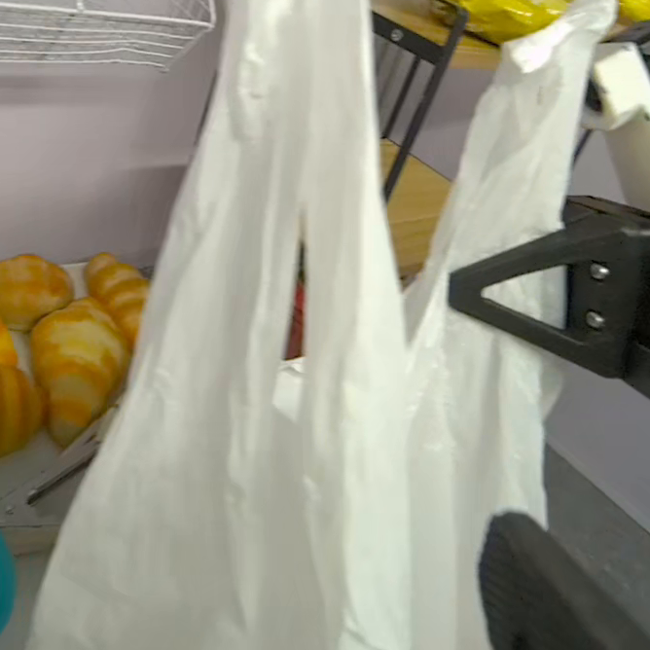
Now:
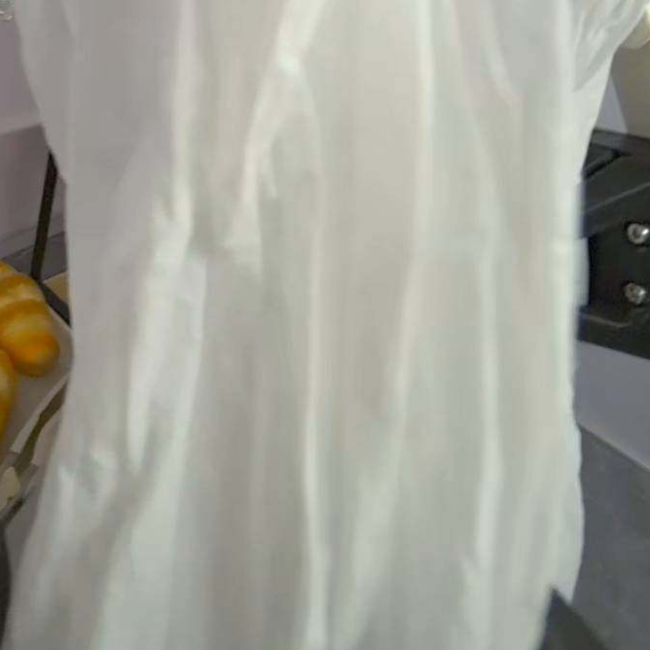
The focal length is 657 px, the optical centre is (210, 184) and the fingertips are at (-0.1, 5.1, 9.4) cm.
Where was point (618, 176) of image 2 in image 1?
[587, 226]
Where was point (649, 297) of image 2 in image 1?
[604, 324]
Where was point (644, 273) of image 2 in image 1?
[601, 304]
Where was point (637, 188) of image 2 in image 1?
[598, 235]
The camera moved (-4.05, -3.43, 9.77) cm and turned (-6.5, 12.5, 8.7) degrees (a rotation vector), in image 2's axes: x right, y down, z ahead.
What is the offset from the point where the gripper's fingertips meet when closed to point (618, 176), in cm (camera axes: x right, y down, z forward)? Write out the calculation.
Match in image 1: (587, 226)
Lens distortion: small
Corrected for the turn = (587, 226) rotated by (6.5, -12.5, -8.7) degrees = (413, 109)
Parallax in x = 413 - 618 = -205 px
Pixels from centre = 413 - 210 = 203 px
Depth = (focal length * move right - pixels from centre * move ahead) / parallax = (657 * (-4.05) - 203 * 9.77) / (-205) = (-2660.85 - 1983.31) / (-205) = -4644.16 / (-205) = 22.7 cm
Right of the camera = (x - centre x) * depth / focal length = (618 - 210) * 22.7 / 657 = 14.1 cm
Down from the camera = (y - centre y) * depth / focal length = (176 - 184) * 22.7 / 657 = -0.3 cm
Offset = (right, down, depth) - fingertips = (14.1, -0.3, 22.7) - (-0.1, 5.1, 9.4) = (14.2, -5.4, 13.3) cm
Would the fingertips close on that exact spot? no
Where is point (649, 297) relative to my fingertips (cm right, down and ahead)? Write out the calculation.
Match in image 1: (604, 324)
Lens distortion: small
Corrected for the turn = (604, 324) rotated by (6.5, -12.5, -8.7) degrees = (435, 194)
Parallax in x = 435 - 649 = -214 px
Pixels from centre = 435 - 210 = 225 px
Depth = (focal length * move right - pixels from centre * move ahead) / parallax = (657 * (-4.05) - 225 * 9.77) / (-214) = (-2660.85 - 2198.25) / (-214) = -4859.1 / (-214) = 22.7 cm
Right of the camera: about 15.2 cm
Down from the camera: about 3.7 cm
Offset = (right, down, depth) - fingertips = (15.2, 3.7, 22.7) - (-0.1, 5.1, 9.4) = (15.3, -1.4, 13.3) cm
Would the fingertips close on that exact spot? no
